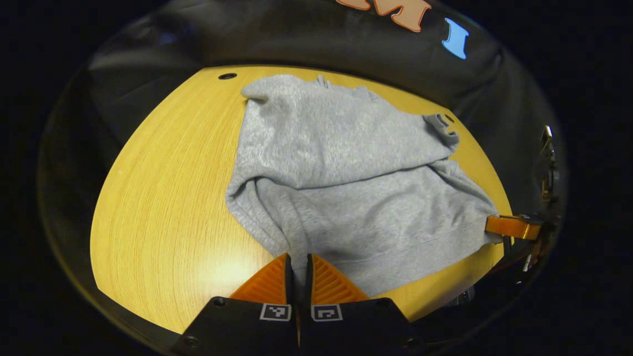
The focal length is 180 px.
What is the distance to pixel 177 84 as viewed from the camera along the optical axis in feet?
1.19

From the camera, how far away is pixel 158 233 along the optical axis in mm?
140

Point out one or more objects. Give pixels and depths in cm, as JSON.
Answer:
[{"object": "round yellow wood-grain worktop", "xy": [168, 203], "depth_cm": 16.5}, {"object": "soft grey fleece sweatshirt", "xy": [347, 175], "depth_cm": 20.8}]

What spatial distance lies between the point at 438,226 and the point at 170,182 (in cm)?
37.3

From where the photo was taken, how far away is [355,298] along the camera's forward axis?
7.7cm

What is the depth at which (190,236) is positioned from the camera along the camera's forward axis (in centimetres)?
15.2

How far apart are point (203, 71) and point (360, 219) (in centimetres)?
62.9

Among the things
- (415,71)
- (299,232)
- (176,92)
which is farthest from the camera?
(415,71)

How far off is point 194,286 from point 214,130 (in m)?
0.26

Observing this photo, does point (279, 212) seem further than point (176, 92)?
No

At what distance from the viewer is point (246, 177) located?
17.8cm

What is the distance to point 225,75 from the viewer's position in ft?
1.25

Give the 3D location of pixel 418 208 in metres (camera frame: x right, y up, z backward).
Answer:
(0.140, -0.044, -0.210)

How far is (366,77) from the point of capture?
0.52 m

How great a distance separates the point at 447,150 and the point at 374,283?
1.081ft

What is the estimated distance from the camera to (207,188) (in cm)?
19.1

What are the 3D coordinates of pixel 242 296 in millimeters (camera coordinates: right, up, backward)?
(-39, -74, -71)

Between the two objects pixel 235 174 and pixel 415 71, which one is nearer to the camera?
pixel 235 174
